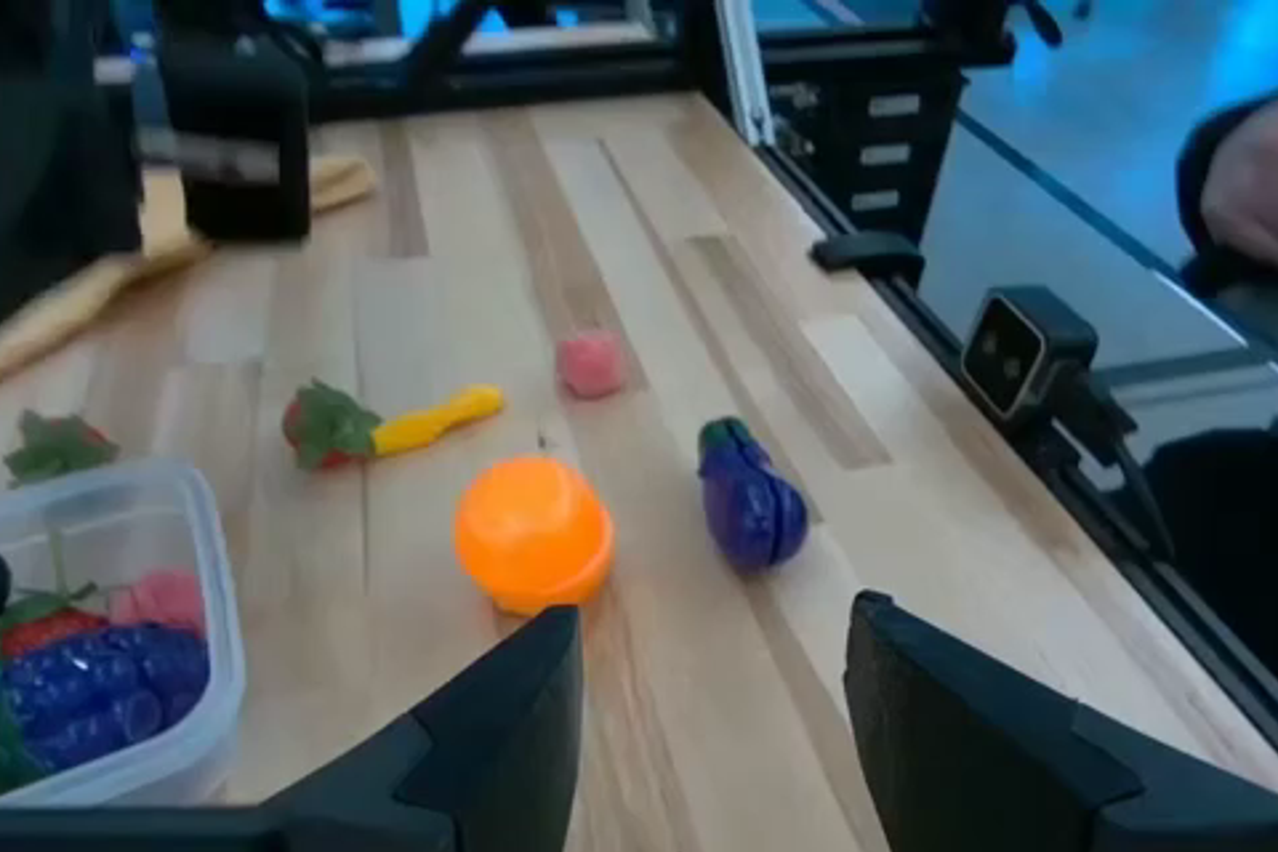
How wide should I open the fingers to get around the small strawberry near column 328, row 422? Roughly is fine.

Around 4 centimeters across.

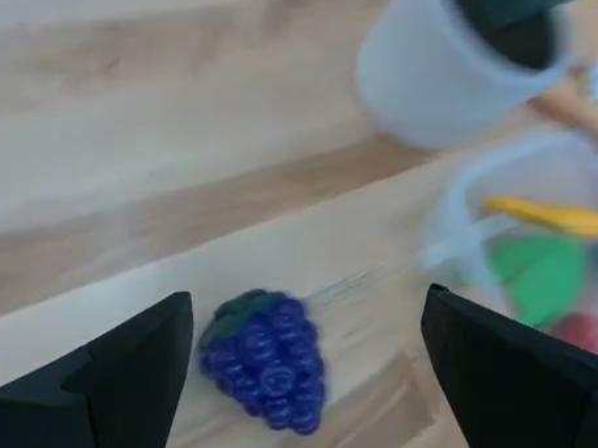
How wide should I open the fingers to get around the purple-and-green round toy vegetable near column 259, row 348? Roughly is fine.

Around 5 centimeters across.

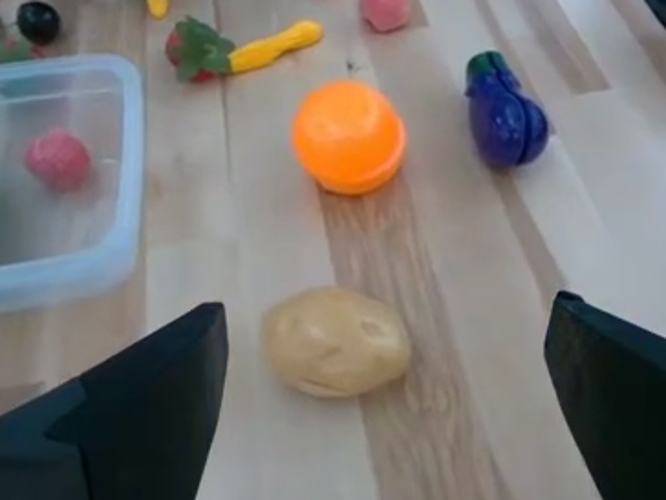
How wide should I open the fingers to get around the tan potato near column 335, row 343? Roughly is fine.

Around 6 centimeters across.

